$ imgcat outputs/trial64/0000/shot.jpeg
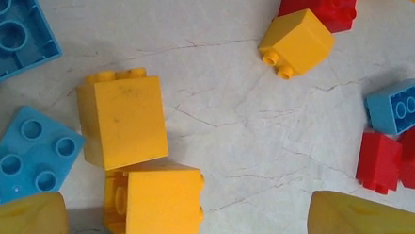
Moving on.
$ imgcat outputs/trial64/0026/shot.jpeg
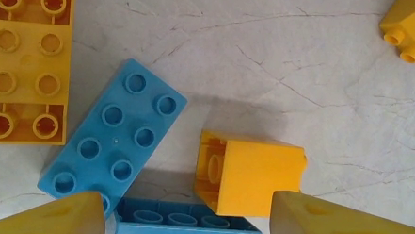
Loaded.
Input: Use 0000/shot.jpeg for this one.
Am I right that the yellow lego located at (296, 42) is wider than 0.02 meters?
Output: yes
